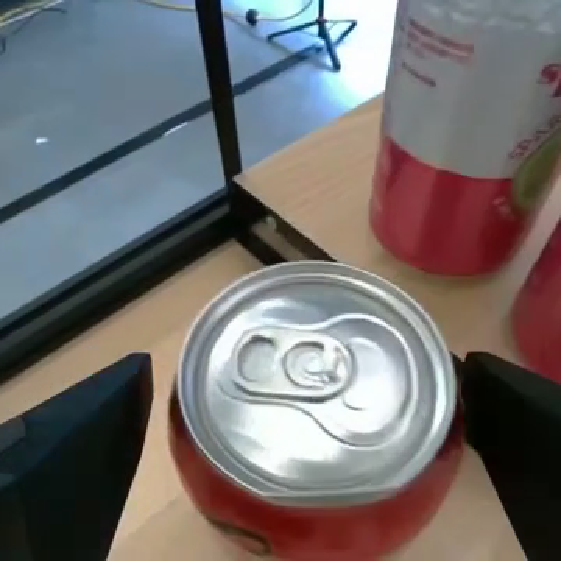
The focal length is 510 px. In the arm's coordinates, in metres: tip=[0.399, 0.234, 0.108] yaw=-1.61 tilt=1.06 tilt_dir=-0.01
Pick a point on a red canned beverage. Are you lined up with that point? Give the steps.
Red canned beverage: at (317, 444)
Spot straight below the gripper: (300, 373)
Error right in the picture ≈ 0.001 m
Error up in the picture ≈ -0.021 m
Picture right, in the arm's axes = (cos(yaw), sin(yaw)) = (cos(-1.61), sin(-1.61)) = (-0.039, -0.999)
Picture up, in the arm's axes = (-sin(yaw), cos(yaw)) = (0.999, -0.039)
Move = error right × picture right + error up × picture up = 0.001 × (-0.039, -0.999) + (-0.021) × (0.999, -0.039) = (-0.021, 0.000) m
Goal = tip + move = (0.399, 0.234) + (-0.021, 0.000) = (0.378, 0.234) m
Length of the move = √((-0.021)² + 0.000²) = 0.021 m
Lined up (within 0.02 m)? 0.021 ≥ 0.02, so no
